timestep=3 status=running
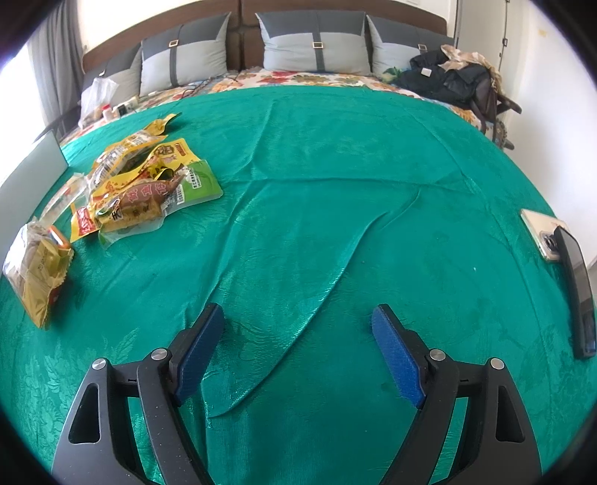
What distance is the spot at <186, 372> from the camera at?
65 mm
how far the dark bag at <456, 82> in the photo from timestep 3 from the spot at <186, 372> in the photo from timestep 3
1301 mm
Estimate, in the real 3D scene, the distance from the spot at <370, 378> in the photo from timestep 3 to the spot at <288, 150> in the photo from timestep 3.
211 mm
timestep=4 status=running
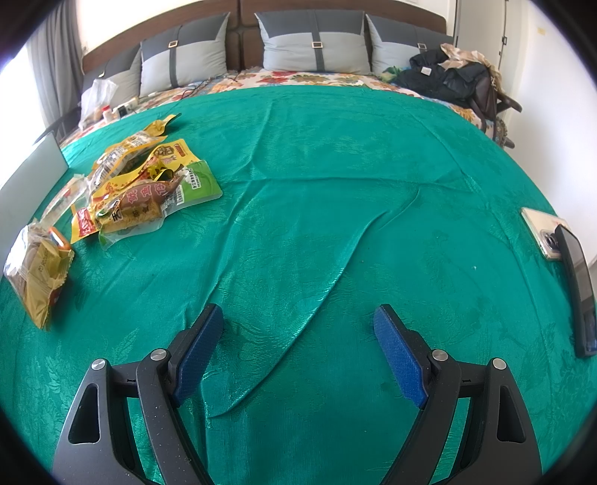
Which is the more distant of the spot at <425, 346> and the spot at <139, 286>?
The spot at <139, 286>
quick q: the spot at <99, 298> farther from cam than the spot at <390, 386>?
Yes
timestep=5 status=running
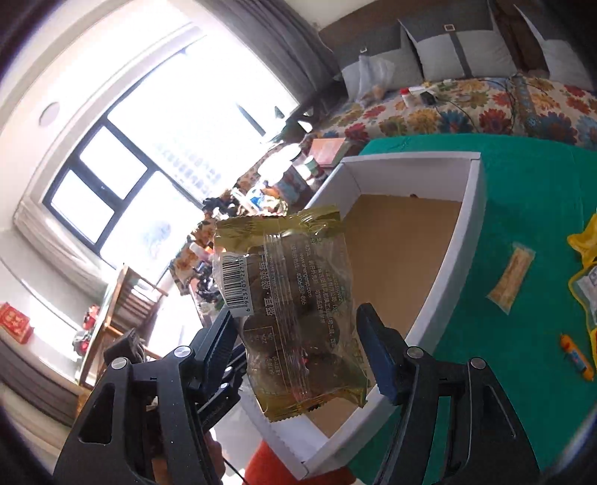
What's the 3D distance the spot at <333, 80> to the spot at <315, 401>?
1872 mm
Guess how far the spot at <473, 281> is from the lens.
251 mm
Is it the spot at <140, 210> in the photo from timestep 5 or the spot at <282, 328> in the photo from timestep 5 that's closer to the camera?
The spot at <282, 328> in the photo from timestep 5
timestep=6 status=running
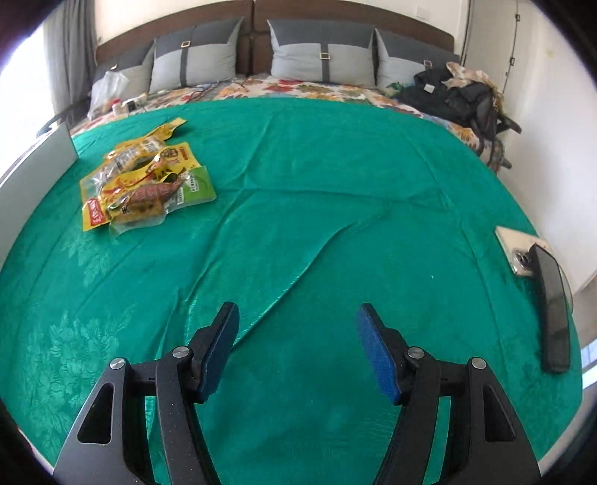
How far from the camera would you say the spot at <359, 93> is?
838 mm
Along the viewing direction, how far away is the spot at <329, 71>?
909 mm
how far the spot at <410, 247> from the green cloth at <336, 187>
98 mm
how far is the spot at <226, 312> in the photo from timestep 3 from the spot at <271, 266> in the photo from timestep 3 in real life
39 mm
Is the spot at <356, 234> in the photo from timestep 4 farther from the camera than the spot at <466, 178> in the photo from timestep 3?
No
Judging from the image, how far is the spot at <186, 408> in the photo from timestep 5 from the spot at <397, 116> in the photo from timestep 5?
1088 mm
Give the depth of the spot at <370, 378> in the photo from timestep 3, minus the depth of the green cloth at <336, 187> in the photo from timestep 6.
-135 mm
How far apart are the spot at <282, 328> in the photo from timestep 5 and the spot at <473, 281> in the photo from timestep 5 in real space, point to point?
296 mm
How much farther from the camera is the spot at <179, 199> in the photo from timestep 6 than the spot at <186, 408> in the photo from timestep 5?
148 mm
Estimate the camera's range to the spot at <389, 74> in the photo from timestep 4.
807 mm
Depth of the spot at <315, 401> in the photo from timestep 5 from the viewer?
107 mm
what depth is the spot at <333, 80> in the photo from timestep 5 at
1386 mm
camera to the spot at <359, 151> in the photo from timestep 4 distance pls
222 mm
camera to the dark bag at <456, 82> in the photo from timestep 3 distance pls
676 mm
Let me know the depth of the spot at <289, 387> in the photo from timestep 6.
115 mm
